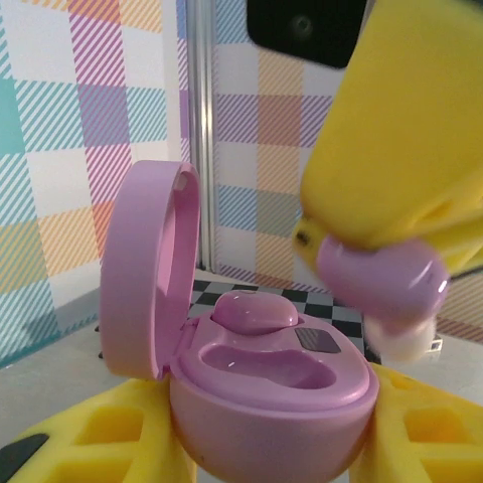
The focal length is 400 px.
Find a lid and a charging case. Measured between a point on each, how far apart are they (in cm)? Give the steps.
Lid: at (151, 240), depth ≈ 5.4 cm
Charging case: at (274, 391), depth ≈ 5.9 cm
Gap in the image plane ≈ 2.8 cm
Depth gap = 5.9 - 5.4 = 0.5 cm
Straight-line distance = √(gap in the image plane² + depth gap²) = √(2.8² + 0.5²) = 2.8 cm
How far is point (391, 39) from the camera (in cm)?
5.4
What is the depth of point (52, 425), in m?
0.061
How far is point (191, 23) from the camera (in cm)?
71.3
